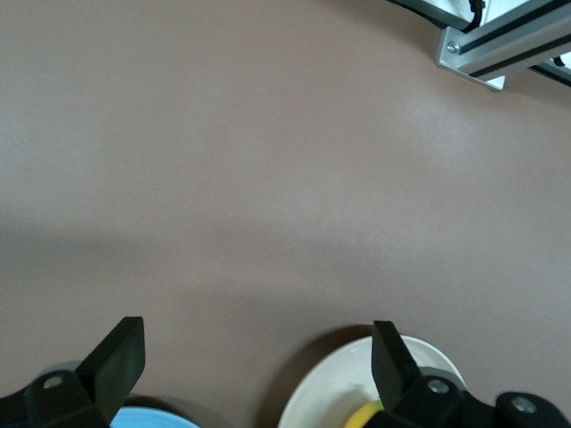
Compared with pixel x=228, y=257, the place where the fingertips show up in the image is lower.
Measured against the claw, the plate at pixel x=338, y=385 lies right.
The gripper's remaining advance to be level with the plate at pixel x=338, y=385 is 173 mm.
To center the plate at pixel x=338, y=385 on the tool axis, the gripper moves 60 mm right and 128 mm down.
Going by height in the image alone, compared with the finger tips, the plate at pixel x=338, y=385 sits lower.
